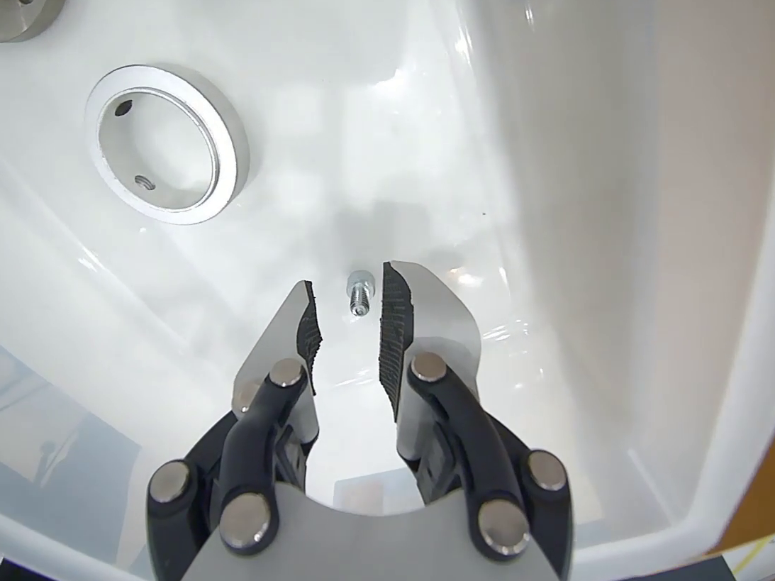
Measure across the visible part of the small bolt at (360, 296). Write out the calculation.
Actual size ≈ 2.0 cm
Opposite edges: (360, 270), (360, 316)
Size in pixels = 316 − 270 = 46 px
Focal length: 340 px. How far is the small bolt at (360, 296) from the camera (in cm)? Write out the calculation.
Depth = focal length × actual size / size in pixels = 340 × 2.0 / 46 = 14.8 cm
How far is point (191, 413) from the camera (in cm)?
21.0
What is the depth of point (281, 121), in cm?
11.2
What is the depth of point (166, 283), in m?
0.15
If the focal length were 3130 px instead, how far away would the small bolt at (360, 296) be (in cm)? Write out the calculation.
Depth = focal length × actual size / size in pixels = 3130 × 2.0 / 46 = 136.1 cm
